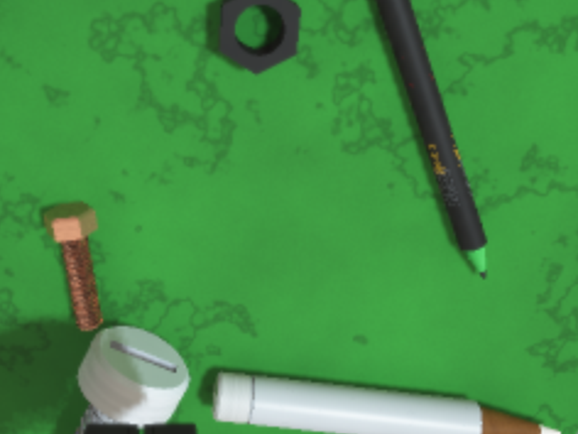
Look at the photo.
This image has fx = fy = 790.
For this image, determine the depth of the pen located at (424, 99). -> Roughly 20.8 cm
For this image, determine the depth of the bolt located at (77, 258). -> Roughly 21.4 cm
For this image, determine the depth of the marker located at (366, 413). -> Roughly 24.0 cm
